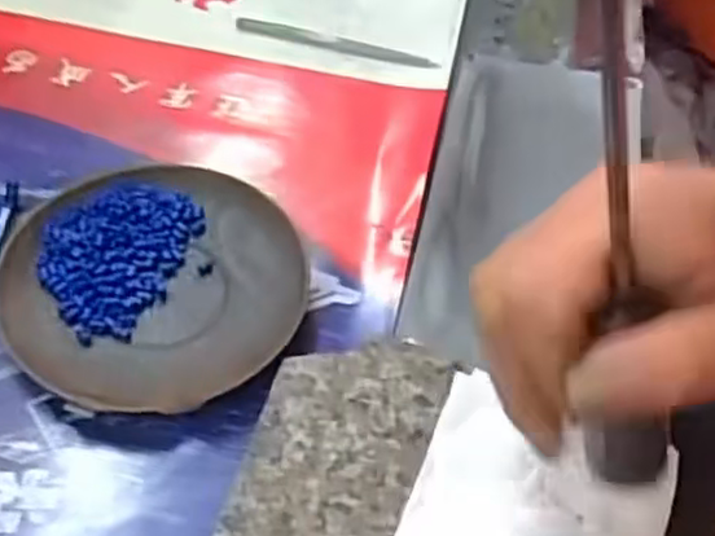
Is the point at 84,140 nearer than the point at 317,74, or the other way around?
the point at 84,140

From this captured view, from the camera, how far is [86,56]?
439 mm

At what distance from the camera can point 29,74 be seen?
42.5cm

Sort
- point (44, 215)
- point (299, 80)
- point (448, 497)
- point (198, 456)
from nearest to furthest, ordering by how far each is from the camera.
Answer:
point (448, 497) < point (198, 456) < point (44, 215) < point (299, 80)

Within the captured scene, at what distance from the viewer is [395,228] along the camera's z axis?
373 mm

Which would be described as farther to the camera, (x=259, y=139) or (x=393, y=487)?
(x=259, y=139)

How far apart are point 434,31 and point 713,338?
0.300 meters

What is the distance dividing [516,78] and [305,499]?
25.7 cm

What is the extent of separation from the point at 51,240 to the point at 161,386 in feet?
0.271

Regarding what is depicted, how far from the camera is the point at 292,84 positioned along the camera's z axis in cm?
43.9

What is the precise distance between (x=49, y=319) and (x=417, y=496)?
0.504 ft

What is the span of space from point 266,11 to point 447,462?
0.289 meters

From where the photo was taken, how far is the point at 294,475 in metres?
0.278

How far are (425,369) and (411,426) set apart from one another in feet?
0.076

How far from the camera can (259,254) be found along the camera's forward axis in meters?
0.351

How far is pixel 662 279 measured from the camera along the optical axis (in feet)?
0.690

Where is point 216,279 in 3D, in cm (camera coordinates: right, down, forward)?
(-5.6, 0.4, 34.9)

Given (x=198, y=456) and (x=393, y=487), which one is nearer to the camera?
(x=393, y=487)

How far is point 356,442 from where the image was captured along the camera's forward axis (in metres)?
0.287

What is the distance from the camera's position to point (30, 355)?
30.6cm

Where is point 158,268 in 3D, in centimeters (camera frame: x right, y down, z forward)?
(-7.9, 0.0, 34.8)

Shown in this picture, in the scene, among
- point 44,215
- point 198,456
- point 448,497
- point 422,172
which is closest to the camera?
point 448,497

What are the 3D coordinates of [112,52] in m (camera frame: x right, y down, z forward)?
(-0.124, -0.109, 0.441)
